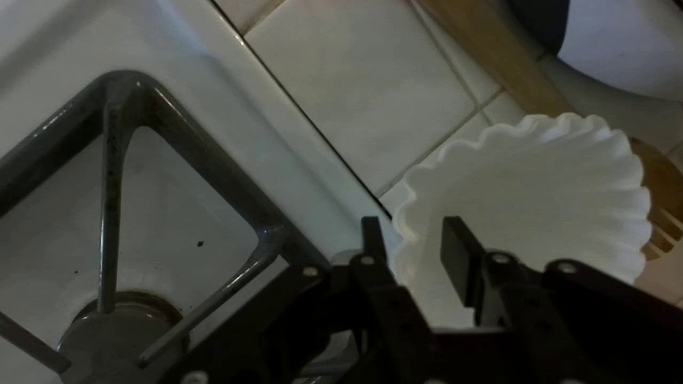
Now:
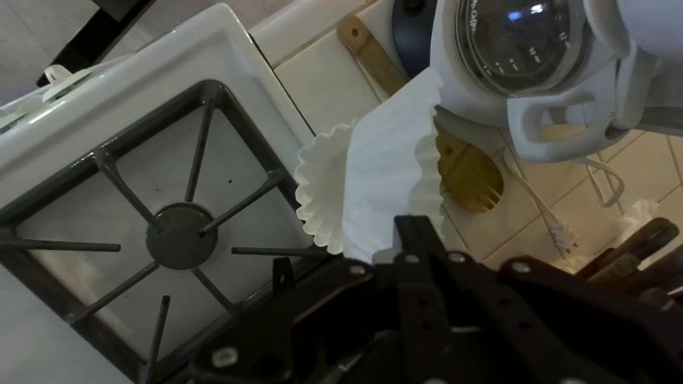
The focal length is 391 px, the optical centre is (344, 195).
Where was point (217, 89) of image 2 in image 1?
[132, 90]
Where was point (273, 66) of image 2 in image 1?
[242, 29]
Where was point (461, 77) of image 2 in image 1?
[649, 5]
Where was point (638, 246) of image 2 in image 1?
out of view
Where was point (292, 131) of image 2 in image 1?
[295, 152]
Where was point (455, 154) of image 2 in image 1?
hidden
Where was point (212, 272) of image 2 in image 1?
out of view
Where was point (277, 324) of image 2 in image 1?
on the gripper
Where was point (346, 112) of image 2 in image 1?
[395, 105]
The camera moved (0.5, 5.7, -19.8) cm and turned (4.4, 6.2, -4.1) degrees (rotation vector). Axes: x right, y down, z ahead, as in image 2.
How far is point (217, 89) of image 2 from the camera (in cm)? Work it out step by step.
In image 1: (132, 90)
Lens distortion: small
Corrected for the turn = (132, 90) rotated by (-4.4, -6.2, 4.1) degrees = (86, 99)
Disparity in x = 86 - 217 = -131 px
Pixels from centre = 86 - 344 = -258 px
Depth = (focal length * move right - pixels from centre * move ahead) / disparity = (391 * 0.5 - (-258) * (-19.8)) / (-131) = (195.5 - 5108.4) / (-131) = -4912.9 / (-131) = 37.5 cm
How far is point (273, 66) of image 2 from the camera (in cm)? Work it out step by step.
In image 1: (242, 29)
Lens distortion: small
Corrected for the turn = (242, 29) rotated by (-4.4, -6.2, 4.1) degrees = (211, 50)
Disparity in x = 211 - 273 = -62 px
Pixels from centre = 211 - 344 = -133 px
Depth = (focal length * move right - pixels from centre * move ahead) / disparity = (391 * 0.5 - (-133) * (-19.8)) / (-62) = (195.5 - 2633.4) / (-62) = -2437.9 / (-62) = 39.3 cm
